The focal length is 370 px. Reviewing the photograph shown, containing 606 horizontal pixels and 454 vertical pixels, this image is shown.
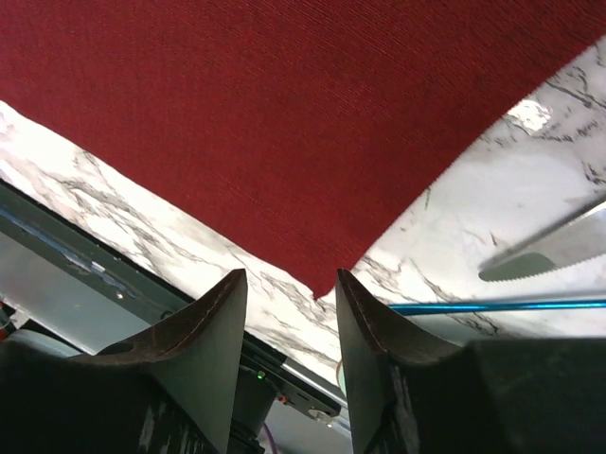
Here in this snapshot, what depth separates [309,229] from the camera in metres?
0.22

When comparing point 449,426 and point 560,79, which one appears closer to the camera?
point 449,426

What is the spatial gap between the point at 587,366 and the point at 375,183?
14.8cm

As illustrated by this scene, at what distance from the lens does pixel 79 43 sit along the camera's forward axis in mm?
186

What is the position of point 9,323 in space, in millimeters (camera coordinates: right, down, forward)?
(-752, 239, 935)

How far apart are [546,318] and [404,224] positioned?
0.09 m

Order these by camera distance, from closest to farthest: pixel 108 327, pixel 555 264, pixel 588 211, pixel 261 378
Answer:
pixel 588 211, pixel 555 264, pixel 261 378, pixel 108 327

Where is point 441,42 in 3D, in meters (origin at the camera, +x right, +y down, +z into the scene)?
(0.045, -0.062, 0.123)

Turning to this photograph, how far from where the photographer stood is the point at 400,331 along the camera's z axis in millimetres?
85

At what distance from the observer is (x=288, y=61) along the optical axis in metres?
0.15

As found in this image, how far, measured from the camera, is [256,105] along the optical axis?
0.17 metres

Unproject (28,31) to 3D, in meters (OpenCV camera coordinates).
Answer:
(-0.145, -0.104, 0.193)

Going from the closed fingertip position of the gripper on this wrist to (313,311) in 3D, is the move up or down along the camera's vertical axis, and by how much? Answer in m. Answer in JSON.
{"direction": "down", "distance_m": 0.044}

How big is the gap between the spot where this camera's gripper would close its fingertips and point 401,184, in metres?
0.07

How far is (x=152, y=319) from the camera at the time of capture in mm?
456

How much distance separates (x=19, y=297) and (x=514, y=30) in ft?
2.82

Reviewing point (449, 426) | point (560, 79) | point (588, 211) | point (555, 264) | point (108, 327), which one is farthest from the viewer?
point (108, 327)

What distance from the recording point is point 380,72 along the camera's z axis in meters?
0.14

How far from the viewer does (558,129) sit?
12.9 cm

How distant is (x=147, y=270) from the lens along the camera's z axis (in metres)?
0.37

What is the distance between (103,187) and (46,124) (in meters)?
0.06

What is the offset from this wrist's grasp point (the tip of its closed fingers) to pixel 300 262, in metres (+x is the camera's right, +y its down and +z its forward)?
(0.003, 0.002, 0.093)

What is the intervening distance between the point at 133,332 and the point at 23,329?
1.947 feet

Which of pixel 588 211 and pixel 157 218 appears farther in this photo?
pixel 157 218

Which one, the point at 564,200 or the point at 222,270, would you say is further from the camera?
the point at 222,270

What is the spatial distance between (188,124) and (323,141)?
0.08 meters

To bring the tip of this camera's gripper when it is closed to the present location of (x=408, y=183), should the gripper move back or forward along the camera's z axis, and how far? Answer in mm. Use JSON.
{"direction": "forward", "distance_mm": 19}
